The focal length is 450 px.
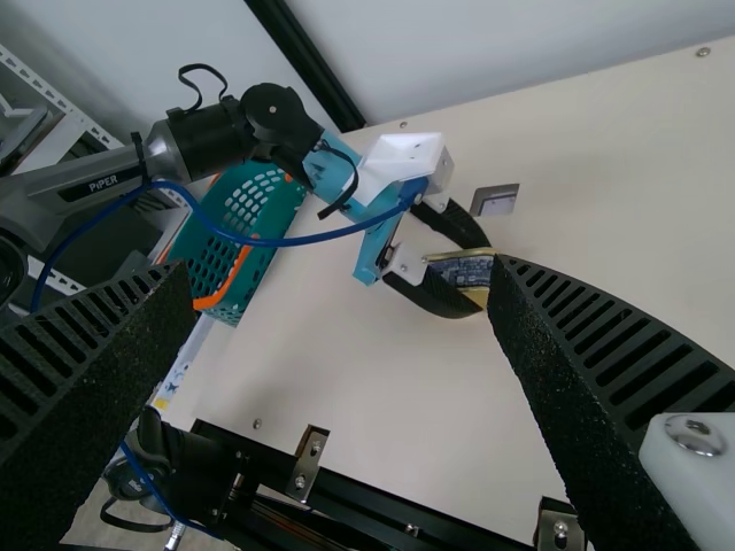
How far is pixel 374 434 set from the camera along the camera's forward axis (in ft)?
1.64

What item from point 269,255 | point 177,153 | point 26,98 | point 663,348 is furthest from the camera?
point 26,98

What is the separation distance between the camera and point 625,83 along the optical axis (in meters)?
0.58

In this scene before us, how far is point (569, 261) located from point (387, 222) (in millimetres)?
219

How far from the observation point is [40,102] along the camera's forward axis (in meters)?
1.10

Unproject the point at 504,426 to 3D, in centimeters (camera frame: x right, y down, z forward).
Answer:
(13.0, 14.4, 42.8)

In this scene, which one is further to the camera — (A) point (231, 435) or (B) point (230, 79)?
(B) point (230, 79)

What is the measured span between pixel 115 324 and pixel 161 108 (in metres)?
1.27

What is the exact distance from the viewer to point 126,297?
0.10 meters

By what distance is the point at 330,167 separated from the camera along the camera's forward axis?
0.42 m

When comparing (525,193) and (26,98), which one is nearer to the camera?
(525,193)

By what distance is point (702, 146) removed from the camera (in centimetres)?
47.5

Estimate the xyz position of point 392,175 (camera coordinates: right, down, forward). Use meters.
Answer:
(0.021, -0.087, 0.393)

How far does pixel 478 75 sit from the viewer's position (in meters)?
0.75

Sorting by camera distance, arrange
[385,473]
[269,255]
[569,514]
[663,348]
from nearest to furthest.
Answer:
[663,348]
[569,514]
[385,473]
[269,255]

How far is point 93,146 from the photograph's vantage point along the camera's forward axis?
1.23 metres

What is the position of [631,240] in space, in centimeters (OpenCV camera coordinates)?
(27.1, -3.6, 46.2)

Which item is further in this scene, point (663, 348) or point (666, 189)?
point (666, 189)

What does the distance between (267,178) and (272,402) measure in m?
0.58

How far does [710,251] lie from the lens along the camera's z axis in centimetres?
41.3

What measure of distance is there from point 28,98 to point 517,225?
47.98 inches

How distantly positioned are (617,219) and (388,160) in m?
0.27

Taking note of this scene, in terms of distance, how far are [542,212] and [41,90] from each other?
3.907ft
